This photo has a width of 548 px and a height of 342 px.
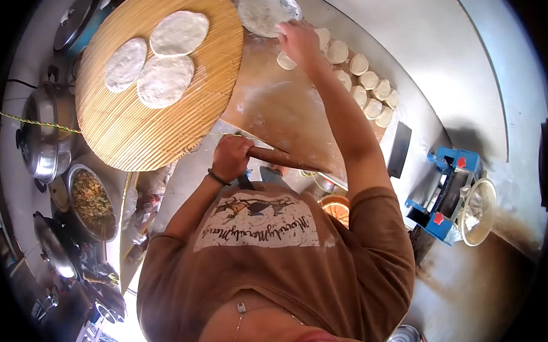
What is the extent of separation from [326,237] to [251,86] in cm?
44.7

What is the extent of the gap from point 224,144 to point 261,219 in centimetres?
27.6

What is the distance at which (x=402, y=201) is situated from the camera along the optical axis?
81.8 cm

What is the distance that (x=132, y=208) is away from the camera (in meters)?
1.037

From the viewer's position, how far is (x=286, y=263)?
0.204m

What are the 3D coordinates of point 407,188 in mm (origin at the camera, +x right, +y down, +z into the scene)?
(722, 98, 808)

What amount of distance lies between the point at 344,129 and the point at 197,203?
375 millimetres

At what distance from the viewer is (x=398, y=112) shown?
2.160 ft

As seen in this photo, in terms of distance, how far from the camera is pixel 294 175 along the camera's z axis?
6.398 ft

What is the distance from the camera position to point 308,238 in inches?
8.94

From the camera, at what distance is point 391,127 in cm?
66.9

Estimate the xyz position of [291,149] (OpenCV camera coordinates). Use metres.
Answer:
(0.054, -0.066, 0.570)

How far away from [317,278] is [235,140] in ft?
1.278

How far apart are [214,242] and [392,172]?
32.06 inches

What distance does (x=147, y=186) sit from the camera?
156.2cm

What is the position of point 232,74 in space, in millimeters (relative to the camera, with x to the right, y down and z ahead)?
(-92, -218, 368)

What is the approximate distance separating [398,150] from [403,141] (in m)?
0.063

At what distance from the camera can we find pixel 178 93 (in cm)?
35.8
